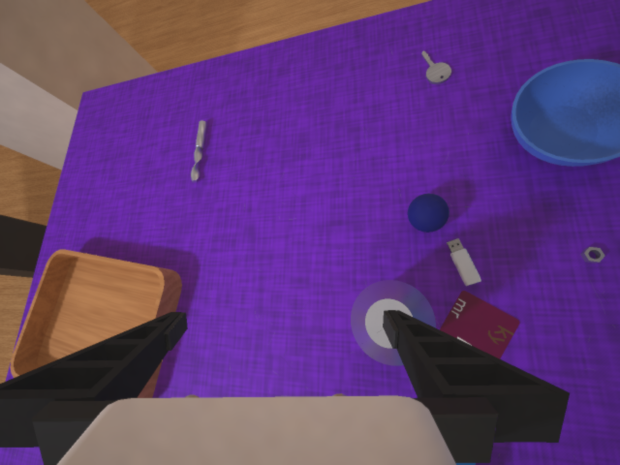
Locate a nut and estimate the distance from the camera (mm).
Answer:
(597, 253), 262 mm

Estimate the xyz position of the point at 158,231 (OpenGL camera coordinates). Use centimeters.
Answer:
(-22.2, 0.2, -42.5)

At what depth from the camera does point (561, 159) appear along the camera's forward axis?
259 millimetres

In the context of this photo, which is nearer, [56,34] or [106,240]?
[106,240]

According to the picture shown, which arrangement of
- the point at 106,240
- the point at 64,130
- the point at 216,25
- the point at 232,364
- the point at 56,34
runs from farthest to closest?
the point at 216,25 > the point at 64,130 > the point at 56,34 > the point at 106,240 > the point at 232,364

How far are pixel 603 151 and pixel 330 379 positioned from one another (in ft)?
1.123

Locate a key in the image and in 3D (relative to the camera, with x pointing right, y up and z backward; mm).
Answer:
(436, 71), at (154, 196, -354)

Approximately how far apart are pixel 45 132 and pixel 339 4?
1.215m

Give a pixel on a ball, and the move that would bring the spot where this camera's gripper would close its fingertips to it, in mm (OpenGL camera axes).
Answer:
[428,212], offset (125, 56, -156)

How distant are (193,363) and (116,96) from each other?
49.8 cm

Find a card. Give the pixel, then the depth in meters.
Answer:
[480, 325], 0.277 meters

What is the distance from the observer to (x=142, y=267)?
376 millimetres

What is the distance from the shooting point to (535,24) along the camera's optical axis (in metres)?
0.336

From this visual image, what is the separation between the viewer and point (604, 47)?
30.7 cm

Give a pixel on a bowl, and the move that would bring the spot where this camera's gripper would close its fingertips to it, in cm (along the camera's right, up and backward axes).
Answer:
(571, 113), offset (27.7, 15.8, -17.3)

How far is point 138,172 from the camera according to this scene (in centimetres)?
46.9

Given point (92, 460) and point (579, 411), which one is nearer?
point (92, 460)

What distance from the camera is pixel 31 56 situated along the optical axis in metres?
0.717

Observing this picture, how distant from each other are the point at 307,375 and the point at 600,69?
0.414m

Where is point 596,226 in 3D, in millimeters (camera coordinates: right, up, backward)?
(266, 6, -270)

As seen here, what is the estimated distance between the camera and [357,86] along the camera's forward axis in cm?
38.6

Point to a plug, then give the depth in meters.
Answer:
[463, 263], 0.287 meters

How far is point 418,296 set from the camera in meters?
0.213
